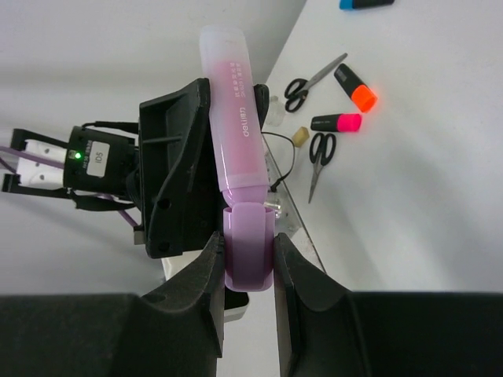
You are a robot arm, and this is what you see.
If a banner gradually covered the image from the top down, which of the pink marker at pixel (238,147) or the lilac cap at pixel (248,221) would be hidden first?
the pink marker

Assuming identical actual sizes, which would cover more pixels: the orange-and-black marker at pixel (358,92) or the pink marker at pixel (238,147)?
the pink marker

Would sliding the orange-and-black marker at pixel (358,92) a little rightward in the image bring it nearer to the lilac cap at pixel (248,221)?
no

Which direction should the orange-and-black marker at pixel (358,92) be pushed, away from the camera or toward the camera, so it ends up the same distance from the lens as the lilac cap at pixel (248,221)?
toward the camera

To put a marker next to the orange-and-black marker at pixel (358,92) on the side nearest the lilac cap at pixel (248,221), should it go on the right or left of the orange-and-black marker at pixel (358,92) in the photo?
left

